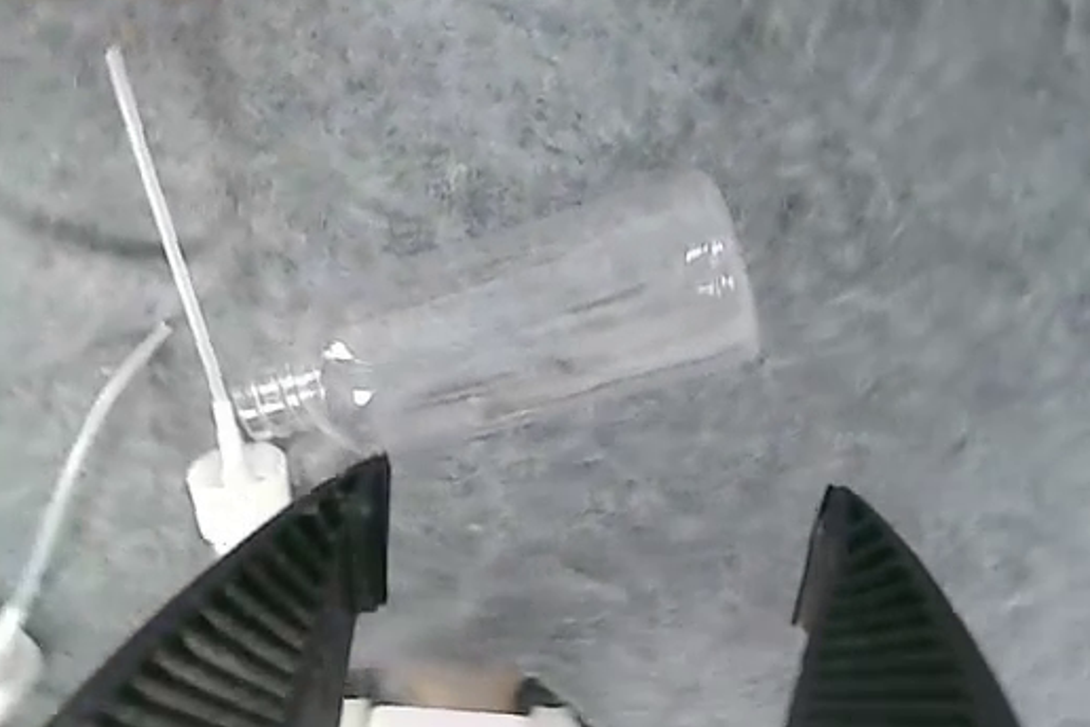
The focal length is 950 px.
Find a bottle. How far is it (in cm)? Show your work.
Position in the image: (622, 290)
Edges: (236, 403), (743, 261)
Span in pixels = √((743 - 236)² + (403 - 261)²) = 527 px
Physical span ≈ 13.1 cm
Depth = focal length · physical span / span in pixels = 950 · 13.1 / 527 = 23.6 cm
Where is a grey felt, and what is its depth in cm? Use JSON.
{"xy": [482, 34], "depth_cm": 21.4}
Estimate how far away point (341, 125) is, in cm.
22.1
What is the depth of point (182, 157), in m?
0.224
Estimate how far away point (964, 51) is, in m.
0.211
